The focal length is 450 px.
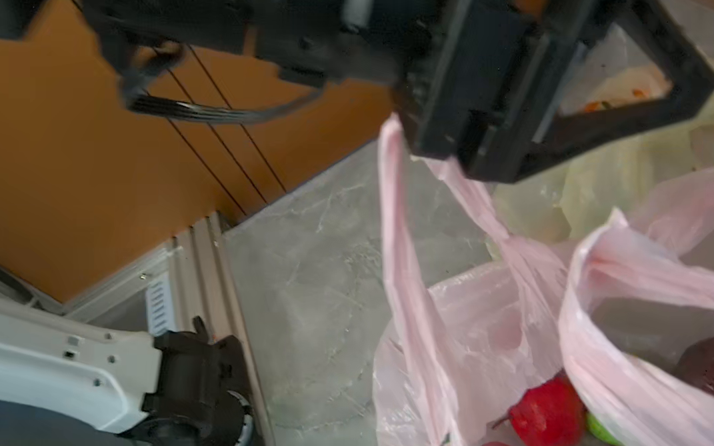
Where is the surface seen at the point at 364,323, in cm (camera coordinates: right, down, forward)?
(0.8, 10.5, 50.1)

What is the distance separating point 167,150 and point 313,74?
51.4 centimetres

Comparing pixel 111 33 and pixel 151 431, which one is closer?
pixel 111 33

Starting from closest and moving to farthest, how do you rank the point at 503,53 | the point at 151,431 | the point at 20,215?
the point at 503,53
the point at 151,431
the point at 20,215

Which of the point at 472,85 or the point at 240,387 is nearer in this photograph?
the point at 472,85

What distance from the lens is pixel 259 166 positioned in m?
0.67

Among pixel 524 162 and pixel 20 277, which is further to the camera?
pixel 20 277

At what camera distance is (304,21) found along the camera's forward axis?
13.9 centimetres

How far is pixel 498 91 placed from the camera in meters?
0.14

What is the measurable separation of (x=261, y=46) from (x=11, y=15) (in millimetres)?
66

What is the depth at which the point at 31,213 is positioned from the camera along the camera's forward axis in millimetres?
594

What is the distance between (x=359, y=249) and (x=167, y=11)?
0.44 m

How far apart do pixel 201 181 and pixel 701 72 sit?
0.61m

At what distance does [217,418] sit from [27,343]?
0.603ft

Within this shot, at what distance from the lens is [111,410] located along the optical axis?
1.081 ft

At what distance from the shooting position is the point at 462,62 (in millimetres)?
130

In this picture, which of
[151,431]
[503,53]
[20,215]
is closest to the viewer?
[503,53]

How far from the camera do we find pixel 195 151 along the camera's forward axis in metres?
0.62

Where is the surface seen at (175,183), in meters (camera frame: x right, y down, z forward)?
(-0.259, -0.052, 0.642)

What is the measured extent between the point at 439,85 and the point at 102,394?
12.71 inches

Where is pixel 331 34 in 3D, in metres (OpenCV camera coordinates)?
(-0.008, -0.055, 0.142)

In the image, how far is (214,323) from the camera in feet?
1.88

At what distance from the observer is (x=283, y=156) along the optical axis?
67.7 centimetres
